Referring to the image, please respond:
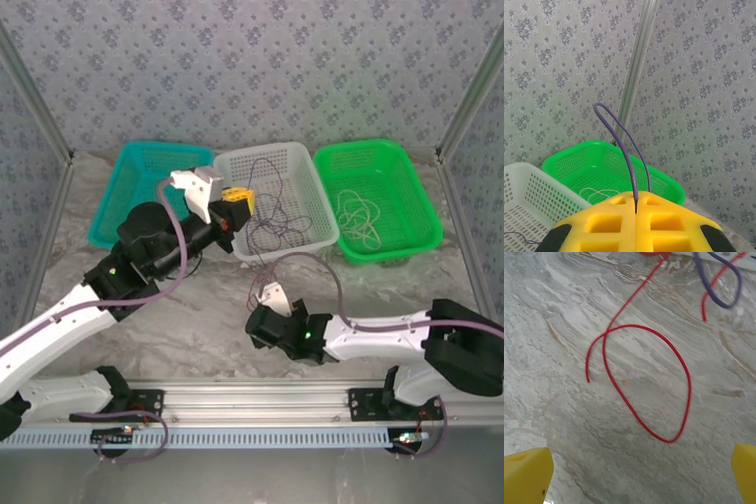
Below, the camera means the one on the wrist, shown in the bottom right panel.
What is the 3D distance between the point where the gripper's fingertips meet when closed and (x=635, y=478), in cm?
4.8

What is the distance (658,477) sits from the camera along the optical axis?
5.16 inches

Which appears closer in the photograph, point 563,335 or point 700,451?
point 700,451

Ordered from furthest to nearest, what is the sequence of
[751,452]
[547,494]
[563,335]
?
[563,335]
[547,494]
[751,452]

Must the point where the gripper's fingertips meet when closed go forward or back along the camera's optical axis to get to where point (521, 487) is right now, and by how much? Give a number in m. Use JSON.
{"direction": "back", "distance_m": 0.020}

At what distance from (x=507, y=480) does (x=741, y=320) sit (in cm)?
18.0

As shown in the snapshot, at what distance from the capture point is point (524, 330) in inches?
6.15

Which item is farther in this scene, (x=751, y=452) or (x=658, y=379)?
(x=658, y=379)

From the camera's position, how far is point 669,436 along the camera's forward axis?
0.453 ft

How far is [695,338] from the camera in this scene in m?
0.158

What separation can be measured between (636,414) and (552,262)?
0.470 feet

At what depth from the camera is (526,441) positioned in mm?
136

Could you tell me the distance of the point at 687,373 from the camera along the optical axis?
5.91 inches

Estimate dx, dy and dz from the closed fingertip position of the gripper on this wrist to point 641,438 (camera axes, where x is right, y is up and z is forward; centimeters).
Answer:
(0.2, -0.5, 4.4)

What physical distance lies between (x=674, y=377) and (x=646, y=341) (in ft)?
0.115

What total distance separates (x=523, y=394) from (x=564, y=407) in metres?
0.030

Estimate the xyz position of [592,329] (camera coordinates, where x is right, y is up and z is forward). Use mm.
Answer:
(-28, 37, 158)

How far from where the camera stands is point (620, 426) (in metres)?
0.139

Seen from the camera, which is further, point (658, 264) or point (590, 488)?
point (658, 264)

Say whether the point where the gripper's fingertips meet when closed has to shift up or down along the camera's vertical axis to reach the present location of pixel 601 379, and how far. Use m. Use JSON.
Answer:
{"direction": "up", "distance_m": 0.035}

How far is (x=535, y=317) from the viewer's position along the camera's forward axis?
0.159 m

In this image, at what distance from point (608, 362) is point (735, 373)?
9.6cm

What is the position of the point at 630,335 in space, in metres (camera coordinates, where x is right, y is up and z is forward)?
(0.000, 0.032, 0.157)

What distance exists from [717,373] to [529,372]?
0.450 feet

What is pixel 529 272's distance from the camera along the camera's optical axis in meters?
0.170

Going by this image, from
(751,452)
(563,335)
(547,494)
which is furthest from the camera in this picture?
(563,335)

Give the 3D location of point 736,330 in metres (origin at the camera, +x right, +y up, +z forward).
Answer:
(0.086, 0.039, 0.161)
